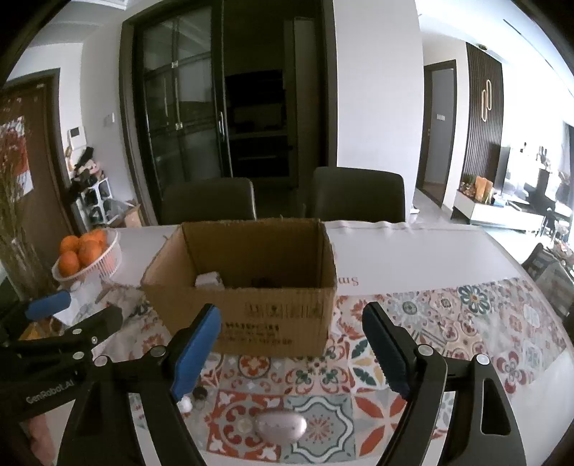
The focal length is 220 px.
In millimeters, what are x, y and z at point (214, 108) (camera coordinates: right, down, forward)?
(-513, -935, 1213)

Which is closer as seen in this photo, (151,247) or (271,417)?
(271,417)

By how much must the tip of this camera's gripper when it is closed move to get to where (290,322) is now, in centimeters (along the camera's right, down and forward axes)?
(-0.1, 4.8, 10.8)

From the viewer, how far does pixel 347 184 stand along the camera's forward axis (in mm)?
764

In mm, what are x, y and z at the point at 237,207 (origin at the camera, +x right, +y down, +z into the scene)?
(-166, -124, 675)

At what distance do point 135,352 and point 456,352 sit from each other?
54.4 cm

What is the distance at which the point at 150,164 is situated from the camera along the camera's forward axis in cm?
141.6

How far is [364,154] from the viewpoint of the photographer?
1267 mm

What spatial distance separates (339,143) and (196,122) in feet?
3.26

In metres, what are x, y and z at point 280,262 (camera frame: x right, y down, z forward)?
(-0.016, 0.025, 0.366)

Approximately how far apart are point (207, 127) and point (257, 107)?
15.49 inches

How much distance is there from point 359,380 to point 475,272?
42.1 cm

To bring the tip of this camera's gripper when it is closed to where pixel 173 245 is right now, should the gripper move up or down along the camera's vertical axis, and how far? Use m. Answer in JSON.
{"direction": "up", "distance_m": 0.038}

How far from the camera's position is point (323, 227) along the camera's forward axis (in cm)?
30.9

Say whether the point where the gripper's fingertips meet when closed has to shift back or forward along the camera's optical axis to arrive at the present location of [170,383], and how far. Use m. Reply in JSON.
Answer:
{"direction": "back", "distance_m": 0.071}

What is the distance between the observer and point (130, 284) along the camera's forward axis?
424 mm

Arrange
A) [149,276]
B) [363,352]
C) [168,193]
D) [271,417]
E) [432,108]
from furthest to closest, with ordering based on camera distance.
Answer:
1. [432,108]
2. [168,193]
3. [363,352]
4. [149,276]
5. [271,417]

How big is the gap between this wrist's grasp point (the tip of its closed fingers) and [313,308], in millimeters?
98

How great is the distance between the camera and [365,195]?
0.76m

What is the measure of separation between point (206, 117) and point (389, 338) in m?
1.62

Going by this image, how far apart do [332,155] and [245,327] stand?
4.170 ft

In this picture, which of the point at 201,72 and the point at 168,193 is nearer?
the point at 168,193

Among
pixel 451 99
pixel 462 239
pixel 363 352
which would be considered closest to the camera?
pixel 363 352

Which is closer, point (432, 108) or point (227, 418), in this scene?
point (227, 418)

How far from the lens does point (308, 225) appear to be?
32.6cm

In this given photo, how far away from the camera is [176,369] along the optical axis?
0.07m

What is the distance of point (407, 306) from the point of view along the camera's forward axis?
36.0 centimetres
